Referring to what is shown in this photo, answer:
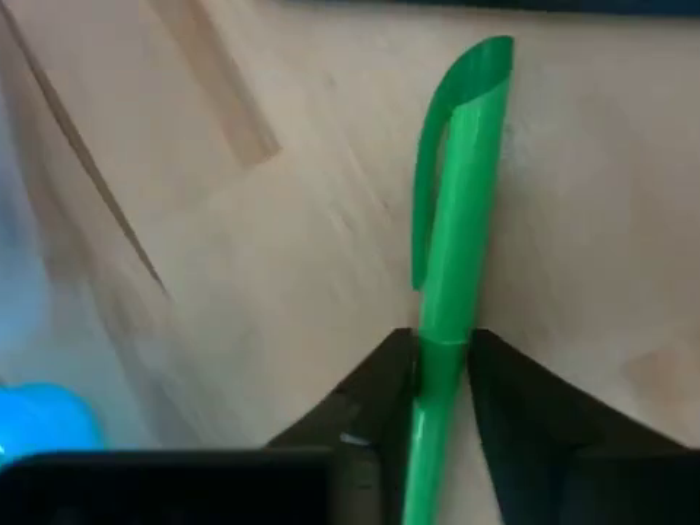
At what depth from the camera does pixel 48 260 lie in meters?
0.125

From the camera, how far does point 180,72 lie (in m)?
0.115

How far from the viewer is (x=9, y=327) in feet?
0.425

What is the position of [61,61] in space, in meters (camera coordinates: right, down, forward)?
(-0.069, -0.049, 0.122)

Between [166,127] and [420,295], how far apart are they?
2.83 inches

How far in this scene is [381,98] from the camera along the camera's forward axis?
0.335 ft

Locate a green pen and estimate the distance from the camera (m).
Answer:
(457,248), 0.089 m

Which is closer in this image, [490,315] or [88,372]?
[490,315]

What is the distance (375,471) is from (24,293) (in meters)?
0.113

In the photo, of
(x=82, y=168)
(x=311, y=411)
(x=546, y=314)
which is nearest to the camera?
(x=311, y=411)

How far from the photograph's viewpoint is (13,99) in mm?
123

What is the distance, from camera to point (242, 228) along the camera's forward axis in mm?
114

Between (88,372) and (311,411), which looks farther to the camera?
(88,372)

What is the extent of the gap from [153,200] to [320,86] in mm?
49

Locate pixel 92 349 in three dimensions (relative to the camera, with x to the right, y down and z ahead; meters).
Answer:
(-0.065, 0.022, 0.126)

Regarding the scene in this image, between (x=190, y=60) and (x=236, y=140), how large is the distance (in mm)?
22

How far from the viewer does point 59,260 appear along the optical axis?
12.6cm

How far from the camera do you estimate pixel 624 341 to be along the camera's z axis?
93 millimetres
